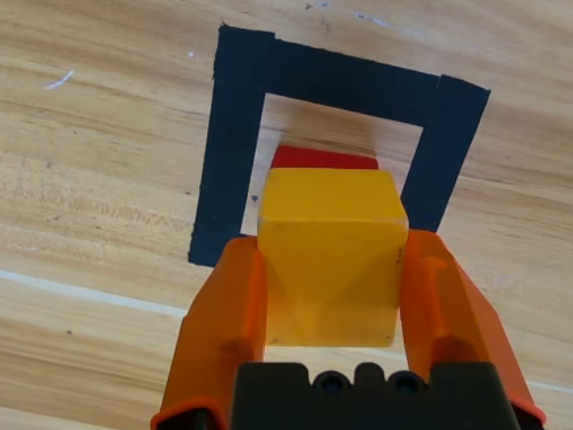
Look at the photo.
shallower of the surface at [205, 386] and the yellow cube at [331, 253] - the surface at [205, 386]
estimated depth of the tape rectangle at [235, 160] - 21 cm
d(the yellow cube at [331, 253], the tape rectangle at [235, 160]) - 9 cm
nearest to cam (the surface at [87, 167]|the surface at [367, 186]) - the surface at [367, 186]
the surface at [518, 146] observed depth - 20 cm
